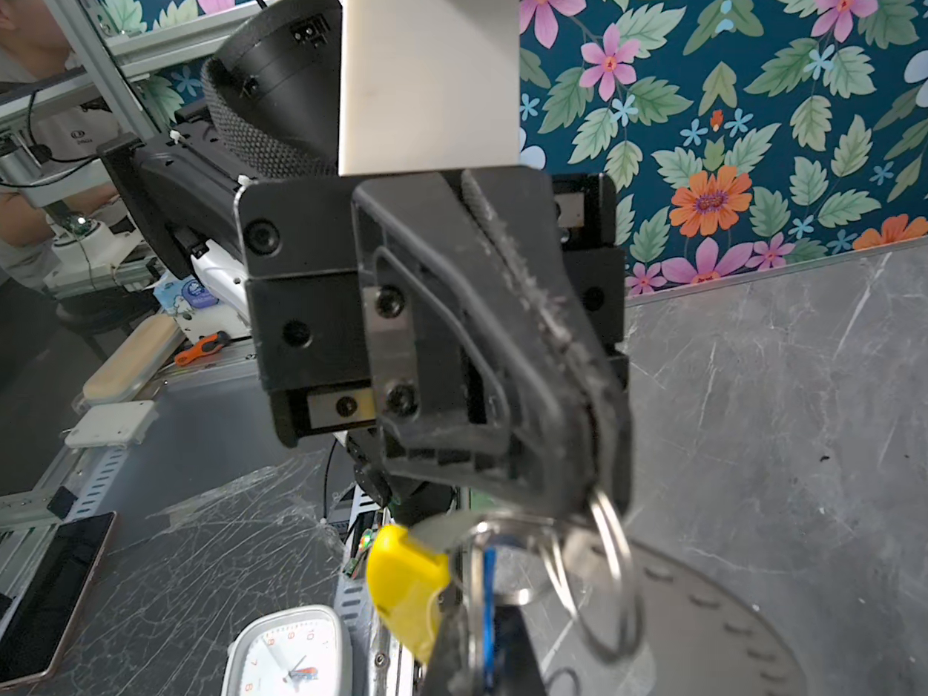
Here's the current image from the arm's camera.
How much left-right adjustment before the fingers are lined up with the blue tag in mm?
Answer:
3 mm right
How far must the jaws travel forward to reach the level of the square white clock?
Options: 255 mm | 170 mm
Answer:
170 mm
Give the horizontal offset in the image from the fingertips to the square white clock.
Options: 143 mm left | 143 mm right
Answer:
143 mm left
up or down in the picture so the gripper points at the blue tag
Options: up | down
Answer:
up
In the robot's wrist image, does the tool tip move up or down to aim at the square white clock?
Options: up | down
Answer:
down
